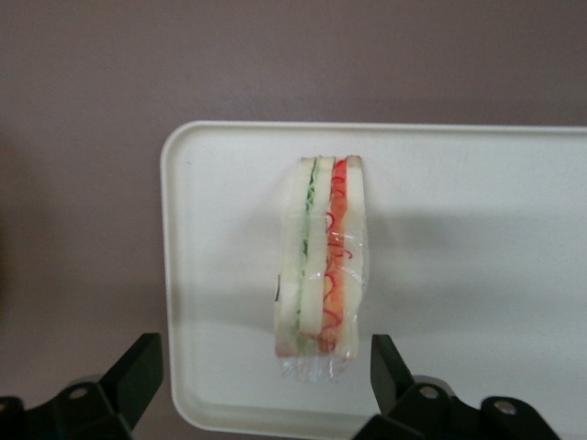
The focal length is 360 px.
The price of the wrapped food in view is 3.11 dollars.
Prompt: The sandwich at (320,266) width?
Response: 5.1 centimetres

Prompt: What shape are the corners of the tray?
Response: Rounded

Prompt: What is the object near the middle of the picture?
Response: A wrapped sandwich

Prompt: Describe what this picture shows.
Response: A sandwich in clear wrapping lies on a white tray on a plain brownish surface, with black gripper fingers at the bottom edge.

Prompt: Next: overall length of the sandwich at (320,266).
Response: 15.3 centimetres

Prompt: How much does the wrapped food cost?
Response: 3.11 dollars

